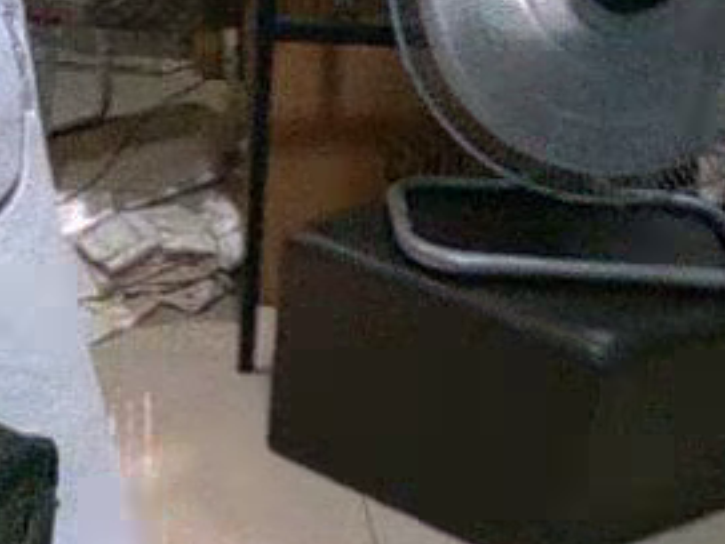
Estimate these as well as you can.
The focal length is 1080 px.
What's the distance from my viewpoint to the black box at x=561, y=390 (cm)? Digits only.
97.2

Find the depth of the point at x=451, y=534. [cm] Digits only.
111.1

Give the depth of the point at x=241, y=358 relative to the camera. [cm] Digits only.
133.7

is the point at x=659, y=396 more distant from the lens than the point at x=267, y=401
no

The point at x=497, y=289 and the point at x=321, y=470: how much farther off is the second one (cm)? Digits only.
17.5

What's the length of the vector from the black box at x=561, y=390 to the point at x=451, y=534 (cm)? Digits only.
23.4

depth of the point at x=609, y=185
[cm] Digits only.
108.9

